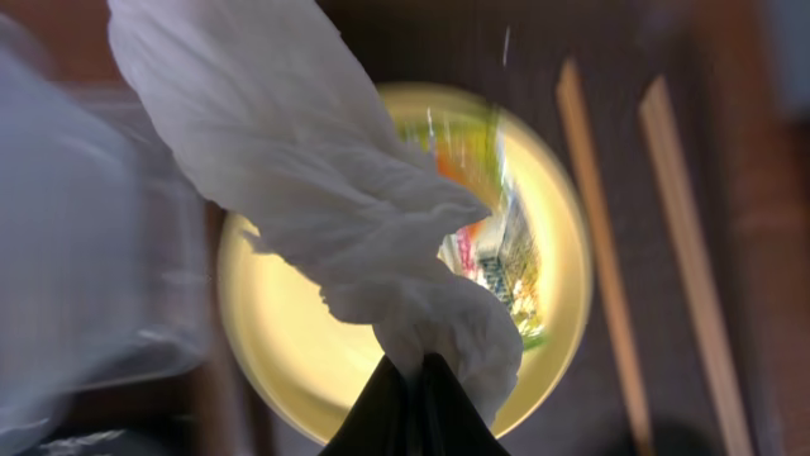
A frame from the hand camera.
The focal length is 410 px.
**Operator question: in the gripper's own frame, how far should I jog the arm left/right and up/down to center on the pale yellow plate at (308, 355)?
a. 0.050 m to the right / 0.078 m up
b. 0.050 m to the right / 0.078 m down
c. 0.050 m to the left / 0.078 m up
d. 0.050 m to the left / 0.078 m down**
d.

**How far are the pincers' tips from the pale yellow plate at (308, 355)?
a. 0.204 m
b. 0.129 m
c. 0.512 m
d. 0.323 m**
b.

